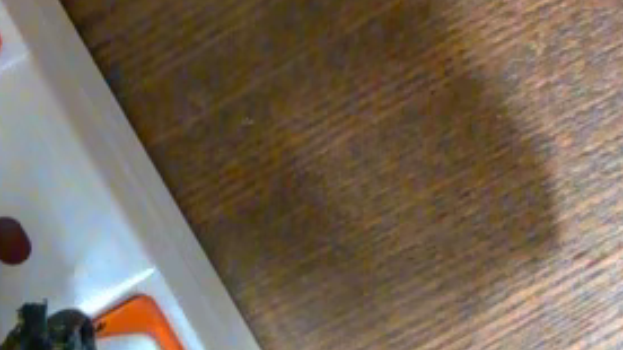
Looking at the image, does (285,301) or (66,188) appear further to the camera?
(285,301)

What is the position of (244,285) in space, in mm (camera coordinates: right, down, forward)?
(-11, 18, 130)

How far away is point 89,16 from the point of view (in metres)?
0.124

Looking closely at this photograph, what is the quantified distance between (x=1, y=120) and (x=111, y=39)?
0.087 ft

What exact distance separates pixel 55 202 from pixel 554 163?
0.076m

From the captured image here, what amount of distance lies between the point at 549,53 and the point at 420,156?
0.027 metres

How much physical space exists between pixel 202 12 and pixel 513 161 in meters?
0.057

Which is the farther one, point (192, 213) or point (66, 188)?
point (192, 213)

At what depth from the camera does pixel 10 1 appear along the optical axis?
0.106m

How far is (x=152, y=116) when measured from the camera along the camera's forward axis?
0.414ft

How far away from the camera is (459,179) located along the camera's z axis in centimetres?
12.1

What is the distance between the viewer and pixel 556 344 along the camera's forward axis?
0.407ft

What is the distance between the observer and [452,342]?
0.415 feet

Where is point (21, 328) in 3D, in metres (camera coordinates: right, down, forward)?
(-0.034, 0.018, 0.095)

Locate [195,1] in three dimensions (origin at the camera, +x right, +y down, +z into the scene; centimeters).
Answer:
(-1.9, -2.9, 12.1)

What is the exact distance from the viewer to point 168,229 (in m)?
0.117

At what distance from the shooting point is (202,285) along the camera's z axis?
0.386ft

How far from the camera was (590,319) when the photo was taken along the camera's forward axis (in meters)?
0.122
